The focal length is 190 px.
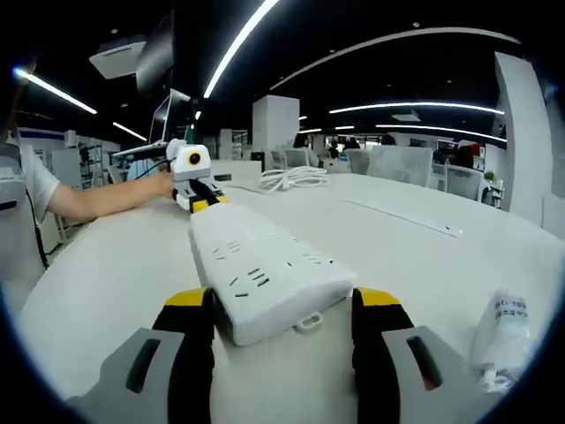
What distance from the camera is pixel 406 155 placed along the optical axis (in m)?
0.900

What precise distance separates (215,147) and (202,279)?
5974 millimetres

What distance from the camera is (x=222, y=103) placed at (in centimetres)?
502.4

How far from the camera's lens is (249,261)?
12.7 cm

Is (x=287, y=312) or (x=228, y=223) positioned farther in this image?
(x=228, y=223)

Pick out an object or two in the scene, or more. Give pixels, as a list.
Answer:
- plastic bottle (499,340)
- flat cable cover (402,219)
- coiled white cable (290,178)

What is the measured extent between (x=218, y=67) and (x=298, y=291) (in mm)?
3959

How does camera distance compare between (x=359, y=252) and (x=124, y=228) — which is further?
(x=124, y=228)

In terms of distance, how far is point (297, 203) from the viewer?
391 millimetres

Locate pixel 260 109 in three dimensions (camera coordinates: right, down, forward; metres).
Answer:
(-0.618, -2.898, 4.694)

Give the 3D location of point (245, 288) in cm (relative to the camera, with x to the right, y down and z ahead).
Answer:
(-2.2, 4.6, 10.3)

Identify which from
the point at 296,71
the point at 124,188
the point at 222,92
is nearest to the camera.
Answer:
the point at 124,188

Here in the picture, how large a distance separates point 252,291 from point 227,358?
0.151 ft

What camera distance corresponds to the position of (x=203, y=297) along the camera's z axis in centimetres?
9.0

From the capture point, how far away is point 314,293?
10.2 centimetres

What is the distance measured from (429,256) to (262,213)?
0.272 metres

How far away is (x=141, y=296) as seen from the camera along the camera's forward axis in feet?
0.379

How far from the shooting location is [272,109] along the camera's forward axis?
457.0 cm
